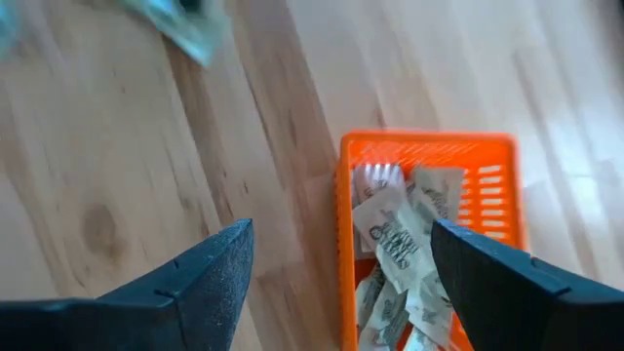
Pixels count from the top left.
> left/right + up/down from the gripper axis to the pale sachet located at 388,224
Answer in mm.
34 mm to the right and 42 mm down.
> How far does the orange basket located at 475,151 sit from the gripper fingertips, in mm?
137 mm.
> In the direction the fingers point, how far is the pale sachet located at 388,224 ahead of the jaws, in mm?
79 mm.
